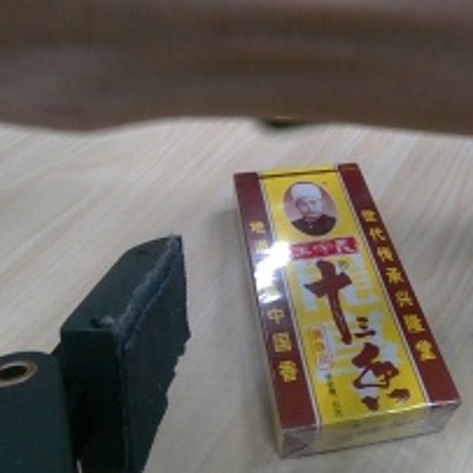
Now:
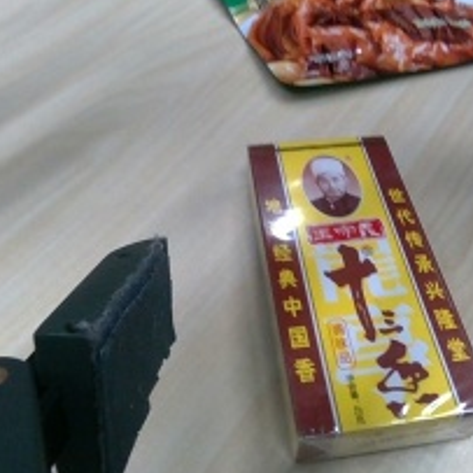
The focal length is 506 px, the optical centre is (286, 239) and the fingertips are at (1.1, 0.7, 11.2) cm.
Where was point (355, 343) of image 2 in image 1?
[333, 346]
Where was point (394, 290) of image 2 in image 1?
[368, 298]
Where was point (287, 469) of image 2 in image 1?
[274, 464]
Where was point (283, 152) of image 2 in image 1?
[266, 179]
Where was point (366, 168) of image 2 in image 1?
[341, 192]
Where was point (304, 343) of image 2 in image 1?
[286, 347]
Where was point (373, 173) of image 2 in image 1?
[348, 196]
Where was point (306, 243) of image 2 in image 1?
[287, 259]
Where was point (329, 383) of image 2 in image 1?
[310, 381]
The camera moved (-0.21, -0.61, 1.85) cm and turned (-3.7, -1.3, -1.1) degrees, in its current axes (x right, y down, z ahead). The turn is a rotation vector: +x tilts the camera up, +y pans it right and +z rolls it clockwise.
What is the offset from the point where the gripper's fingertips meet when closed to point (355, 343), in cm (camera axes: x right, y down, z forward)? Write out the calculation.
Match in image 1: (333, 346)
Lens distortion: small
Corrected for the turn = (333, 346) rotated by (3.7, 1.3, 1.1) degrees = (342, 313)
Shift in y = 313 - 343 = -30 px
Pixels from centre = 313 - 239 = 74 px
Depth = (focal length * move down - pixels from centre * move ahead) / shift = (506 * (-0.61) - 74 * 1.85) / (-30) = (-308.66 - 136.9) / (-30) = -445.56 / (-30) = 14.9 cm
Right of the camera = (x - centre x) * depth / focal length = (355 - 286) * 14.9 / 506 = 2.0 cm
Down from the camera = (y - centre y) * depth / focal length = (343 - 239) * 14.9 / 506 = 3.1 cm
Offset = (right, down, depth) - fingertips = (2.0, 3.1, 14.9) - (1.1, 0.7, 11.2) = (0.9, 2.4, 3.7) cm
Between the fingers? no
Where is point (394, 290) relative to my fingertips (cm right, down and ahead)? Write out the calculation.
Match in image 1: (368, 298)
Lens distortion: small
Corrected for the turn = (368, 298) rotated by (3.7, 1.3, 1.1) degrees = (379, 267)
Shift in y = 267 - 290 = -23 px
Pixels from centre = 267 - 239 = 28 px
Depth = (focal length * move down - pixels from centre * move ahead) / shift = (506 * (-0.61) - 28 * 1.85) / (-23) = (-308.66 - 51.8) / (-23) = -360.46 / (-23) = 15.7 cm
Right of the camera = (x - centre x) * depth / focal length = (394 - 286) * 15.7 / 506 = 3.4 cm
Down from the camera = (y - centre y) * depth / focal length = (290 - 239) * 15.7 / 506 = 1.6 cm
Offset = (right, down, depth) - fingertips = (3.4, 1.6, 15.7) - (1.1, 0.7, 11.2) = (2.3, 0.9, 4.5) cm
Between the fingers? no
